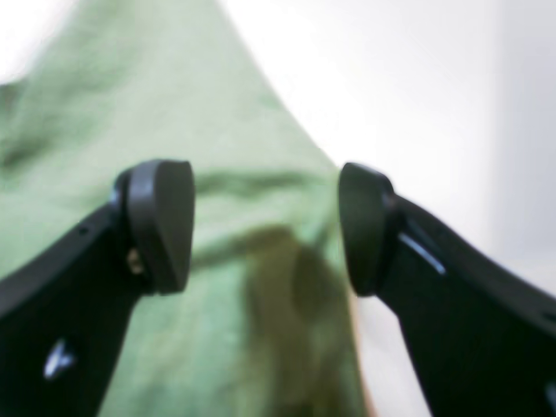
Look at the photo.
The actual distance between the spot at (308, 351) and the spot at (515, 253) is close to 10 centimeters.
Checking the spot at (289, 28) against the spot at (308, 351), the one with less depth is the spot at (308, 351).
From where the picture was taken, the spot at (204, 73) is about 18 centimeters away.
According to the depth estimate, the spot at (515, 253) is 14 centimeters from the camera.
